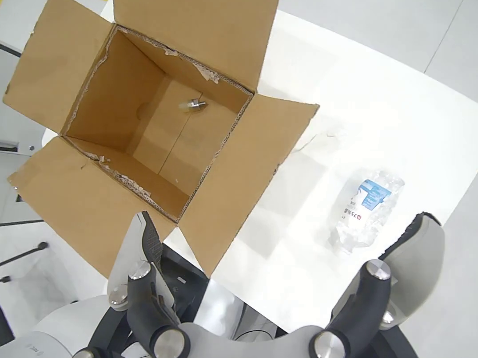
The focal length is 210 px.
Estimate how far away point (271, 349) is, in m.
0.059
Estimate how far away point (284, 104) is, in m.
0.263
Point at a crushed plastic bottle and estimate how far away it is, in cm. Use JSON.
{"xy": [367, 211], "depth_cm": 37.4}
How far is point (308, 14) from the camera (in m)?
1.063
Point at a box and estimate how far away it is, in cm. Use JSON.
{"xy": [189, 33], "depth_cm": 30.7}
